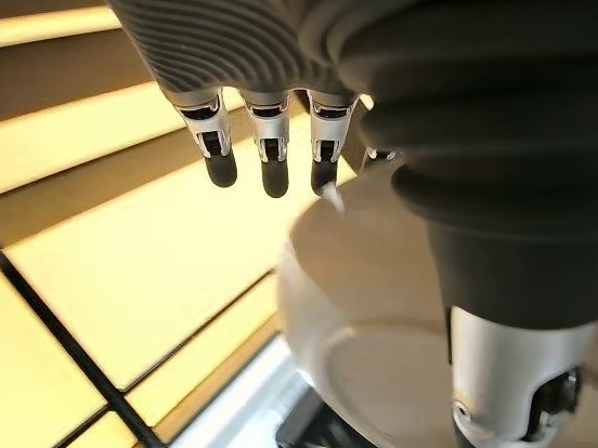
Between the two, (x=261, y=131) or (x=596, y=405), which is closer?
(x=596, y=405)

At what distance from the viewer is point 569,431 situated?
0.316ft

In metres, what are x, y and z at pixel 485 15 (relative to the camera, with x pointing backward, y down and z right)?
(-0.045, -0.026, 0.023)

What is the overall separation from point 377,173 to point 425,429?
0.10 m

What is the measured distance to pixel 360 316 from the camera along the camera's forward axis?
4.36 inches

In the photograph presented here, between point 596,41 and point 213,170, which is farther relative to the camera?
point 213,170

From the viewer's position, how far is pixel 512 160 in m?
0.05

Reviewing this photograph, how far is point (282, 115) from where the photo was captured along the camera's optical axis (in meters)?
0.14

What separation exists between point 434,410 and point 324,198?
0.09 metres

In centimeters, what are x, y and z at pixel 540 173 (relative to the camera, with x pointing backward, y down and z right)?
(-5.1, -0.7, 3.4)

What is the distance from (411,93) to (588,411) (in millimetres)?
104

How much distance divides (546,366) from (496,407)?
1.5 cm

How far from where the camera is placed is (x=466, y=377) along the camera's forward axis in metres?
0.07

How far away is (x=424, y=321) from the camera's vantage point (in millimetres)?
100

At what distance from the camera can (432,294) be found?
0.10m

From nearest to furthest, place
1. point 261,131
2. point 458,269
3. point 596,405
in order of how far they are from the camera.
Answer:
point 458,269 < point 596,405 < point 261,131

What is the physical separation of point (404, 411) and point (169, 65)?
0.428ft

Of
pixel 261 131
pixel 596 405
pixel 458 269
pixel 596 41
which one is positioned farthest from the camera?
pixel 261 131

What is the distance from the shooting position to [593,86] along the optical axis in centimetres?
4.5

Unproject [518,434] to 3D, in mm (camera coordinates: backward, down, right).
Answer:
(-72, 46, 48)

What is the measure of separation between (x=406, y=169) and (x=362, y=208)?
0.06 m

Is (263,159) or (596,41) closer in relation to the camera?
(596,41)

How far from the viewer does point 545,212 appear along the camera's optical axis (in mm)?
52
